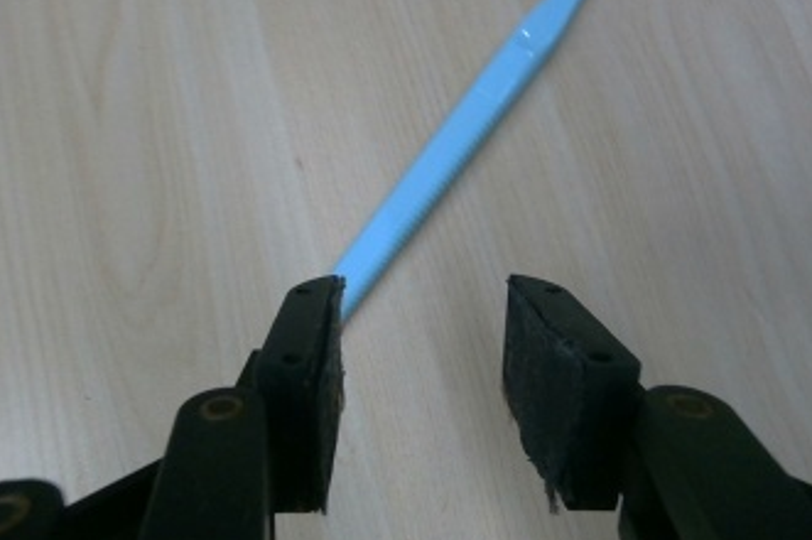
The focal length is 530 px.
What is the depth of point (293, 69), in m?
0.18
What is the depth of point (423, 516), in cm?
15.1
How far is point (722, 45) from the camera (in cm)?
14.4
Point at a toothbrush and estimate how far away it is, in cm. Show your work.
Position in the image: (526, 52)
Opposite edges: (438, 132), (469, 156)
Size in the image = √((469 − 438)² + (156 − 132)²) = 39 px
Physical size ≈ 1.1 cm
Distance from the camera = focal length × physical size / size in the image = 530 × 1.1 / 39 = 14.9 cm
